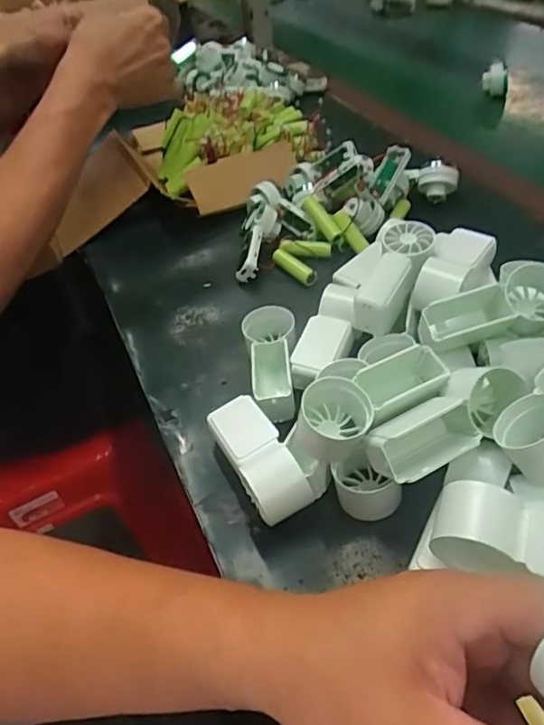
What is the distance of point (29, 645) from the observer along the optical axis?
0.246 meters

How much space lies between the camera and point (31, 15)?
97.8 cm

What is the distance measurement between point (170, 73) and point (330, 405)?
42.3 cm

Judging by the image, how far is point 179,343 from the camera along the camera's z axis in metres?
0.462

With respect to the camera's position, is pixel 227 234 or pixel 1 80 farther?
pixel 1 80

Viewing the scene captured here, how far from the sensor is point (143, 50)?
22.36 inches

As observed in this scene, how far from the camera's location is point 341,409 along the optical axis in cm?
33.8

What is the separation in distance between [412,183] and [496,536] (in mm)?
420

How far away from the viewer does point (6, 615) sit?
0.252 meters

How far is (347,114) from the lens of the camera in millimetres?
700

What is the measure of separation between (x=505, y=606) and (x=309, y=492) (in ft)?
0.470

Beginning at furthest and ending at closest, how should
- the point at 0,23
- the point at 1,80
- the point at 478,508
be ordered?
the point at 0,23, the point at 1,80, the point at 478,508

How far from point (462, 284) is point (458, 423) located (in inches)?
4.30

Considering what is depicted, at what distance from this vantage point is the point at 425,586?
0.681ft

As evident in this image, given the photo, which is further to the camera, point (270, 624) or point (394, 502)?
point (394, 502)

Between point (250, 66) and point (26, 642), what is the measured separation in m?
0.792

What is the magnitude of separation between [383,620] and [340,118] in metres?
0.636

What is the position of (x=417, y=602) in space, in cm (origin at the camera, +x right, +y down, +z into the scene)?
(5.3, 8.7, 20.2)

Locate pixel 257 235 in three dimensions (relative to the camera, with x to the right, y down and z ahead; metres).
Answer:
(-0.013, -0.117, 0.516)

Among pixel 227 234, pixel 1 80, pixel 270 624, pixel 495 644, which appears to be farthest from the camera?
pixel 1 80

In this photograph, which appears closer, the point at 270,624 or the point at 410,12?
the point at 270,624

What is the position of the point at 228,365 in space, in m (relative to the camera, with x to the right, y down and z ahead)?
(-0.034, 0.002, 0.439)

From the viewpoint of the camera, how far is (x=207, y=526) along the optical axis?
344 mm
